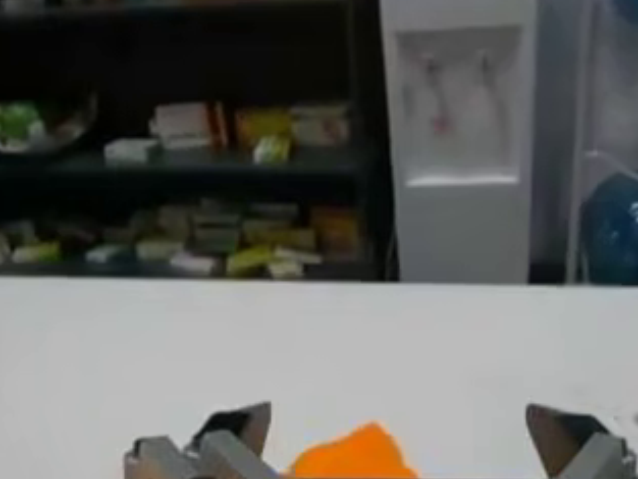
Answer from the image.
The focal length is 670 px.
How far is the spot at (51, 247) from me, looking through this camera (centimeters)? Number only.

205.5

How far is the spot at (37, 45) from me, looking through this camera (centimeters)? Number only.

193.4

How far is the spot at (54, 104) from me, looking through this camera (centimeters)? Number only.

196.8

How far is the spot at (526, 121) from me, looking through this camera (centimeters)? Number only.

135.4

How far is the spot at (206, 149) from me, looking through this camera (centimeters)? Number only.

180.0

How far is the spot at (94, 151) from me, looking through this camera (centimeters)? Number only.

187.4

